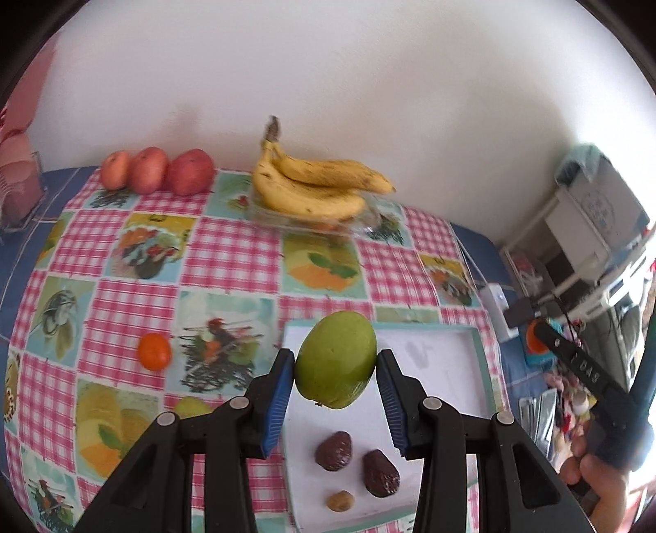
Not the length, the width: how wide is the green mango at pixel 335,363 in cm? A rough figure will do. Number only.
4

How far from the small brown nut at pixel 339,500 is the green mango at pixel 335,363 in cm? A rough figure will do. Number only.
19

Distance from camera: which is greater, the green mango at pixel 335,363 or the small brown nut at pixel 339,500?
small brown nut

